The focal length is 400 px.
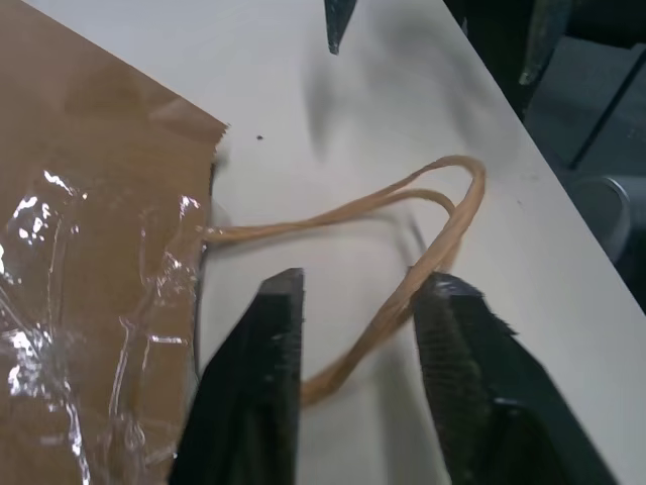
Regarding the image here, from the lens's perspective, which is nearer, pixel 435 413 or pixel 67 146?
pixel 435 413

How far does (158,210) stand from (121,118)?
0.04m

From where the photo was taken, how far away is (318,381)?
0.372 feet

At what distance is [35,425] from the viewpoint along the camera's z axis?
93 mm

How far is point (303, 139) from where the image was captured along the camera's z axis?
0.19 meters

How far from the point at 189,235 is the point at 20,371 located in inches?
2.41

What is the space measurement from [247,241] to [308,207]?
0.03 meters

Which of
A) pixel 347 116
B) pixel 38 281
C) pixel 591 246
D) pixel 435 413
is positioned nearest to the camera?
pixel 435 413

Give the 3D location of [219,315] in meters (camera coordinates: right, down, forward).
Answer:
(-0.033, 0.023, 0.128)

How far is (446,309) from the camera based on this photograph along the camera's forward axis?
0.08m

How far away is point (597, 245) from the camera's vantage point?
0.15m

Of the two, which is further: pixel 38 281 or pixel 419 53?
pixel 419 53

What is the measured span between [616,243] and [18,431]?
339 mm

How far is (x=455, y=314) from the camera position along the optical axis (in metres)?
0.08

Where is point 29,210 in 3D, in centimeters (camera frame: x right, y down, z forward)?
(-9.9, -1.1, 13.2)

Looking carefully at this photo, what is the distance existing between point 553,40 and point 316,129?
0.11 meters

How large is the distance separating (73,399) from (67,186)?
75mm

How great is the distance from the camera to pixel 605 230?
0.29 m

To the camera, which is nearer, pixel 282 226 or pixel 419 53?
pixel 282 226

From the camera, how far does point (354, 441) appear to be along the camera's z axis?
0.343 ft

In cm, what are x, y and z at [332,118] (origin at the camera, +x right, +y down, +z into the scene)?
(0.5, -6.4, 20.4)

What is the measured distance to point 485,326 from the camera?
0.07 metres

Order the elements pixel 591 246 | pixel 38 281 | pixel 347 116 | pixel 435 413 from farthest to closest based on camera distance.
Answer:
1. pixel 347 116
2. pixel 591 246
3. pixel 38 281
4. pixel 435 413
